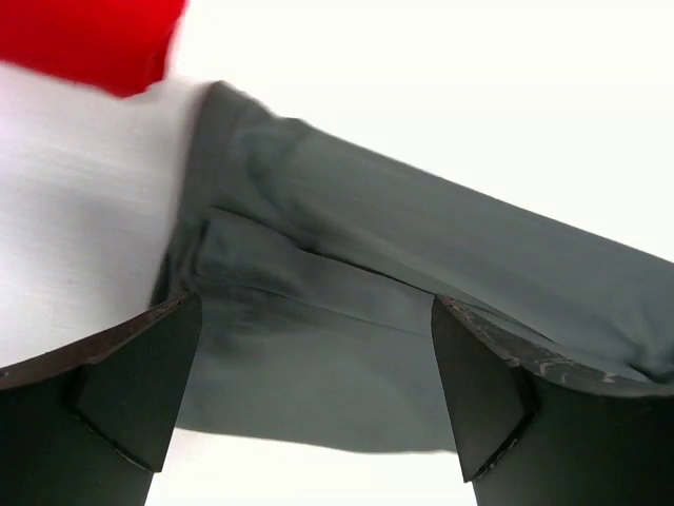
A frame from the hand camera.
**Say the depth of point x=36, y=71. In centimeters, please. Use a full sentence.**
Point x=36, y=71 sits 14.7 cm from the camera.

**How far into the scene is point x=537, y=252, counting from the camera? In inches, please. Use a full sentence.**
The distance from the camera to point x=537, y=252 is 11.0 in.

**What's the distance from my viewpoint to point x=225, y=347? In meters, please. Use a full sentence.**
Point x=225, y=347 sits 0.237 m from the camera.

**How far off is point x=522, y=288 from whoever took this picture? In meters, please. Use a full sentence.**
The range from the camera to point x=522, y=288 is 0.285 m.

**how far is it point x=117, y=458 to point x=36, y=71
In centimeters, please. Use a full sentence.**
The segment joining point x=117, y=458 and point x=36, y=71 has a length of 13.7 cm.

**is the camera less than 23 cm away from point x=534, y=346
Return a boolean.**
True

